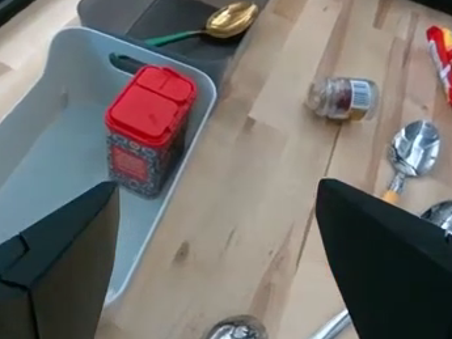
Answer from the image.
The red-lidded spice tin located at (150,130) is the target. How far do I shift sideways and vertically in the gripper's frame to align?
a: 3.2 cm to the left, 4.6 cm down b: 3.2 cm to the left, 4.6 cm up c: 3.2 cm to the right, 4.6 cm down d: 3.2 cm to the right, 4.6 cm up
a

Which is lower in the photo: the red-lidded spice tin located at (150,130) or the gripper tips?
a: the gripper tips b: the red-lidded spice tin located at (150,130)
a

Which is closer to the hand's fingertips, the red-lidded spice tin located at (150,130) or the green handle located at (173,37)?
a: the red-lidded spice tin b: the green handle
a

